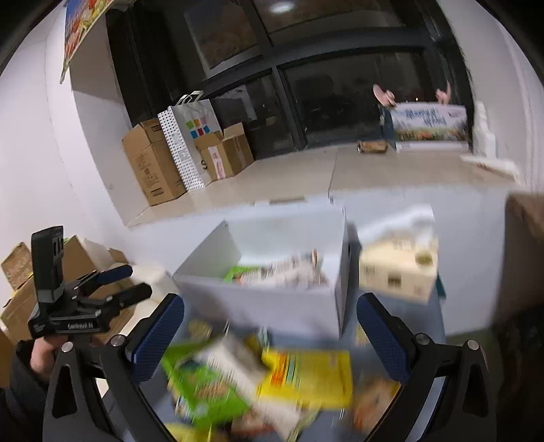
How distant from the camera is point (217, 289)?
0.30 meters

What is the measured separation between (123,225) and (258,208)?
0.74 meters

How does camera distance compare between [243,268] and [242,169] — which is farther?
[242,169]

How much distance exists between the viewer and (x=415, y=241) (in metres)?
0.26

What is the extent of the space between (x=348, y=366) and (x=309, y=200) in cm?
33.2

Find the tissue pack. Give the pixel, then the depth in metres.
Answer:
[398, 269], 0.265 metres

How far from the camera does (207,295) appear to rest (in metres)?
0.33

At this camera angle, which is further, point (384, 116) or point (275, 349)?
point (384, 116)

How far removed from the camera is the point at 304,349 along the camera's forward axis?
28.3 centimetres

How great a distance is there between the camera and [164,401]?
240mm

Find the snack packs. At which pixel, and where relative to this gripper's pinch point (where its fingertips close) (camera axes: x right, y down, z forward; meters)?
[299, 377], offset (0.037, 0.133, 0.075)

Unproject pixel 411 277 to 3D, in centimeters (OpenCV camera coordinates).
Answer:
(21.5, 6.3, 25.4)

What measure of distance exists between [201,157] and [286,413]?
918 millimetres

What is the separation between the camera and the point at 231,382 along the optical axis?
21.4 cm

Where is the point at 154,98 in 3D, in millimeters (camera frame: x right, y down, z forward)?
(-674, -810, 910)

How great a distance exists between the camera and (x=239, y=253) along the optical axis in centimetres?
54.2

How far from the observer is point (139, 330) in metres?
0.07

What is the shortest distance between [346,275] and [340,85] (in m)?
0.79

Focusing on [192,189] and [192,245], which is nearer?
[192,245]
